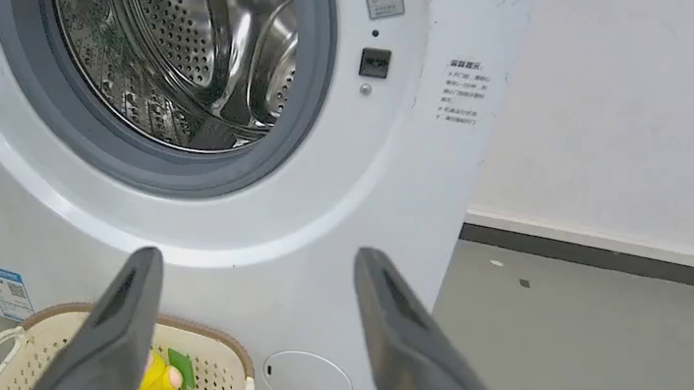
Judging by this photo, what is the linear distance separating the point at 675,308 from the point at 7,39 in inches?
45.18

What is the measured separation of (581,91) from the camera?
88.2 centimetres

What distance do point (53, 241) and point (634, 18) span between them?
89.6cm

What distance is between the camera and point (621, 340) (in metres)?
0.886

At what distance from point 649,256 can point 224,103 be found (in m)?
0.842

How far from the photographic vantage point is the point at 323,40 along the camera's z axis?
15.88 inches

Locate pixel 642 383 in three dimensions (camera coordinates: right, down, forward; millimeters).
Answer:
(455, 296, 810)

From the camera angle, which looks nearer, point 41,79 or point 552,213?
point 41,79

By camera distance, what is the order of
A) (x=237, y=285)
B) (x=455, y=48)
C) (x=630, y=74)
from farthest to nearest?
1. (x=630, y=74)
2. (x=237, y=285)
3. (x=455, y=48)

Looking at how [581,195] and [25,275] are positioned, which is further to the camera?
[581,195]

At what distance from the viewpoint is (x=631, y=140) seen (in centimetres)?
91.1

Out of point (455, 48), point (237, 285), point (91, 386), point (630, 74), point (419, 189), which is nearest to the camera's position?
point (91, 386)

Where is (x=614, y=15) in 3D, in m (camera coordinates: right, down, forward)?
(0.395, -0.267, 0.822)

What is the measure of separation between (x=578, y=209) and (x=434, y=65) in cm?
71.0

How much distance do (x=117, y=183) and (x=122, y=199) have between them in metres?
0.021

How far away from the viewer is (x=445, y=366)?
8.0cm

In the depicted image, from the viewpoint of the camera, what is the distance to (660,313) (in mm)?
965

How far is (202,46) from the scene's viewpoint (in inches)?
32.33

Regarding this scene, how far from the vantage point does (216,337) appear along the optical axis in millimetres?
555

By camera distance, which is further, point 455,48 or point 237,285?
point 237,285

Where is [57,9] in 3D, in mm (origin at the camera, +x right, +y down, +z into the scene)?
(-309, -203, 481)

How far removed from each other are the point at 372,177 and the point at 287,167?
83 millimetres

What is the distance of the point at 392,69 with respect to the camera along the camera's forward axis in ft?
1.340
